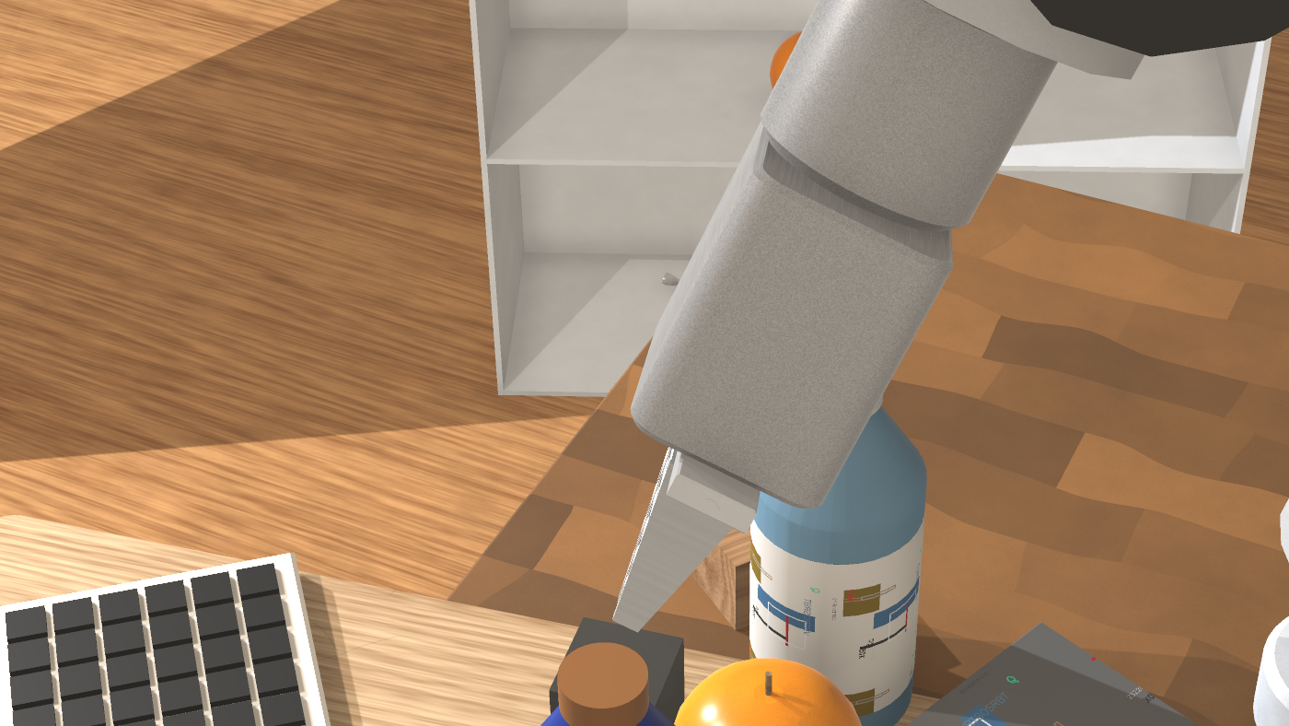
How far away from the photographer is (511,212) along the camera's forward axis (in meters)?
2.463

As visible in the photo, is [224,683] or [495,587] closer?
[224,683]

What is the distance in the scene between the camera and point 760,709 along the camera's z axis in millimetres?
896

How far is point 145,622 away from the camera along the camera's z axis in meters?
1.014

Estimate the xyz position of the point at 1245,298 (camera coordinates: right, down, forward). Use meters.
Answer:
(0.290, -0.031, 1.194)

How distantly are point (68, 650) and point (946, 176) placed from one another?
0.583 meters

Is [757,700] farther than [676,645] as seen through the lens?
No

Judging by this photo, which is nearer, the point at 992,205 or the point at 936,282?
the point at 936,282

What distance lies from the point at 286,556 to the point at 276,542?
1239 mm

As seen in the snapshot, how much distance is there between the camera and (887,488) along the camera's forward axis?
35.57 inches

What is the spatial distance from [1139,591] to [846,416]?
54.5 cm

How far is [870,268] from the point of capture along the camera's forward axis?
51.4 cm

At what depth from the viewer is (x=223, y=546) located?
2261 mm

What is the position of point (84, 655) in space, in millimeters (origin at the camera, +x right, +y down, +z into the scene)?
(-226, 118, 996)

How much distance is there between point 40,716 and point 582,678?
27.1 cm

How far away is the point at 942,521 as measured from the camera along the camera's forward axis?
1.074m

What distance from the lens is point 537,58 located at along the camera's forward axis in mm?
2380

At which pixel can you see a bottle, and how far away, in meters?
(847, 575), 0.915 meters
